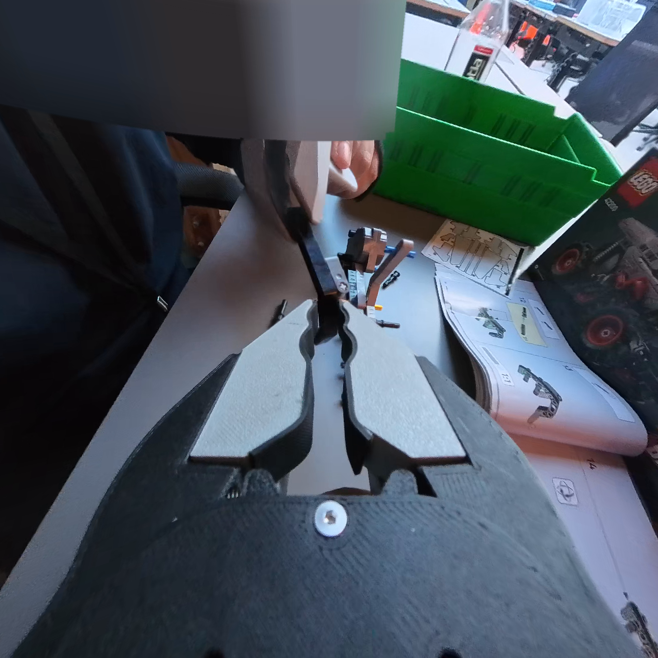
Seen from the camera, the open instruction booklet at [534, 356] lies at a depth of 24 cm.
Along the optical axis, the spot at pixel [70, 319] is offset behind the long black Lego beam at [313, 253] by 6 cm.
Of the small grey connector at [336, 276] and the grey table at [231, 285], the camera is closer to the small grey connector.
Between the spot at pixel [436, 448] and the bottle at [477, 46], the one that lies farther from the camera is the bottle at [477, 46].
The spot at pixel [14, 205] sits 17 cm from the camera.
As far as I can tell, the spot at pixel [95, 364] is 24 cm from the camera.
The scene depth at the spot at pixel [295, 346] is 10 cm.
Of the spot at pixel [593, 185] and the spot at pixel [643, 484], the one nearer the lens is the spot at pixel [643, 484].
